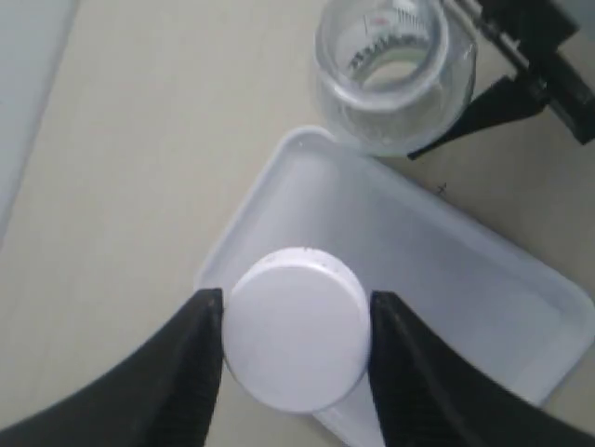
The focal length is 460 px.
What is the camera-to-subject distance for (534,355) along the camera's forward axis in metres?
0.314

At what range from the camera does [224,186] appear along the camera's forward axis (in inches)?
15.21

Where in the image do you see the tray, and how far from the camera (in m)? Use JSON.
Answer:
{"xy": [483, 280], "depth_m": 0.323}

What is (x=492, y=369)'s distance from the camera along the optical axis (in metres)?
0.323

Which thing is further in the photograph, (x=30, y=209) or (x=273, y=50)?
(x=30, y=209)

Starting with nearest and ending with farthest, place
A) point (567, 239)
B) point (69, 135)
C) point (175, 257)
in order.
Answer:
point (567, 239), point (175, 257), point (69, 135)

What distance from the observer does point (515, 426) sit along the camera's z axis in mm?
67

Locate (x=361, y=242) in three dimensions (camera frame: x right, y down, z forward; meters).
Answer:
(0.050, 0.030, 0.350)

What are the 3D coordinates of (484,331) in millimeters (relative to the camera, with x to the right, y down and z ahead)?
(133, 90, 324)

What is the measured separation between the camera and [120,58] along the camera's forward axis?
41.8cm

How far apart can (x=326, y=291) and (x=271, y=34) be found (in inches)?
12.08

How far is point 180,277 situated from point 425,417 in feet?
1.136

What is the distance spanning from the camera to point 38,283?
454 millimetres

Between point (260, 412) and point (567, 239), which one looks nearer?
point (260, 412)

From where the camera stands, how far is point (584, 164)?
0.302 meters

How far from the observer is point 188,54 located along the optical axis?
39.5 cm

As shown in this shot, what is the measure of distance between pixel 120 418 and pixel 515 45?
23.7 cm

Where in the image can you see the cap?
[297,328]

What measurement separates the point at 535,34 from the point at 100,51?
0.363m
